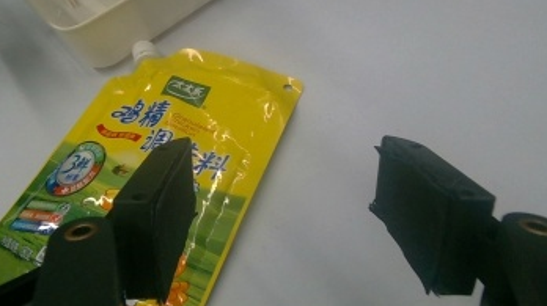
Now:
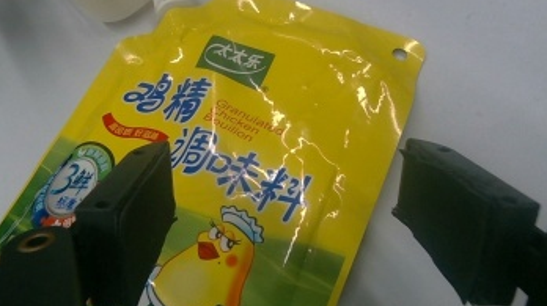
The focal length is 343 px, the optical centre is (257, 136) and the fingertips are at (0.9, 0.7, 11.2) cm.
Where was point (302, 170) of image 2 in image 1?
[224, 152]
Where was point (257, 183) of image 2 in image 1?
[197, 160]
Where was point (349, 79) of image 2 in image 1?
[256, 101]
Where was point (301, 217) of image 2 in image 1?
[221, 177]
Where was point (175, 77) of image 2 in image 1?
[146, 101]
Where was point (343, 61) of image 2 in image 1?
[253, 91]
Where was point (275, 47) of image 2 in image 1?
[212, 83]
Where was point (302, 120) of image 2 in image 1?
[226, 124]
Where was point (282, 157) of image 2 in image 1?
[213, 145]
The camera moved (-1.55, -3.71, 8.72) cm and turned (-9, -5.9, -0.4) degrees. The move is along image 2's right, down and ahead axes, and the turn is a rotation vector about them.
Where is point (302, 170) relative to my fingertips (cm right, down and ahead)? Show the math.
Match in image 1: (224, 152)
Lens distortion: small
Corrected for the turn = (224, 152) rotated by (9, 5.9, 0.4) degrees = (259, 98)
Parallax in y = 98 - 170 = -72 px
Pixels from centre = 98 - 136 = -38 px
Depth = (focal length · move down - pixels from centre · move ahead) / parallax = (343 · (-3.71) - (-38) · 8.72) / (-72) = (-1272.53 - (-331.36)) / (-72) = -941.17 / (-72) = 13.1 cm
Right of the camera = (x - centre x) · depth / focal length = (302 - 257) · 13.1 / 343 = 1.7 cm
Down from the camera = (y - centre y) · depth / focal length = (170 - 136) · 13.1 / 343 = 1.3 cm
Offset = (right, down, depth) - fingertips = (1.7, 1.3, 13.1) - (0.9, 0.7, 11.2) = (0.8, 0.6, 1.9) cm
Between the fingers? maybe
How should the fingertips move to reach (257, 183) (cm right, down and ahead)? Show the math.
Match in image 1: (197, 160)
Lens distortion: small
Corrected for the turn = (197, 160) rotated by (9, 5.9, 0.4) degrees = (233, 106)
Parallax in y = 106 - 183 = -77 px
Pixels from centre = 106 - 136 = -30 px
Depth = (focal length · move down - pixels from centre · move ahead) / parallax = (343 · (-3.71) - (-30) · 8.72) / (-77) = (-1272.53 - (-261.6)) / (-77) = -1010.93 / (-77) = 13.1 cm
Right of the camera = (x - centre x) · depth / focal length = (257 - 257) · 13.1 / 343 = 0.0 cm
Down from the camera = (y - centre y) · depth / focal length = (183 - 136) · 13.1 / 343 = 1.8 cm
Offset = (right, down, depth) - fingertips = (0.0, 1.8, 13.1) - (0.9, 0.7, 11.2) = (-0.9, 1.1, 1.9) cm
Between the fingers? maybe
